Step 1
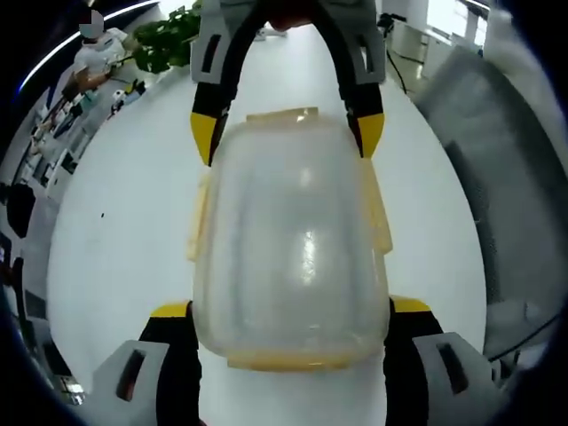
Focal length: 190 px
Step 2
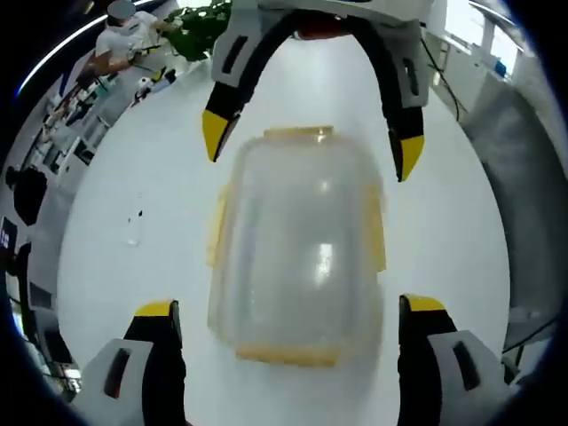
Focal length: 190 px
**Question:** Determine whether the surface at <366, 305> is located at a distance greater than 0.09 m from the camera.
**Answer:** yes

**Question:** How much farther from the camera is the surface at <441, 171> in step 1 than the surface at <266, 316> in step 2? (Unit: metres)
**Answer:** 0.029 m

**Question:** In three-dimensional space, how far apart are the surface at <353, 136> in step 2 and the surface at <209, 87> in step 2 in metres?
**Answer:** around 0.400 m

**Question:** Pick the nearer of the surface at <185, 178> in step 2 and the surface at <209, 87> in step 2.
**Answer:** the surface at <185, 178> in step 2

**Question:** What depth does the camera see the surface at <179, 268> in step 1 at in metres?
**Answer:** around 0.174 m

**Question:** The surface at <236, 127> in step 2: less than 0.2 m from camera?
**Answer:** no

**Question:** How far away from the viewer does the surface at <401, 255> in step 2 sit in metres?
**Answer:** around 0.168 m

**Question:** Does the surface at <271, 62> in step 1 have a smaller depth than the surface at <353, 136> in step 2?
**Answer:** no

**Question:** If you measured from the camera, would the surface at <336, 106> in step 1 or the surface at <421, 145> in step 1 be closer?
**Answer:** the surface at <421, 145> in step 1

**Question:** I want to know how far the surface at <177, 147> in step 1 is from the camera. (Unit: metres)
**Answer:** around 0.256 m

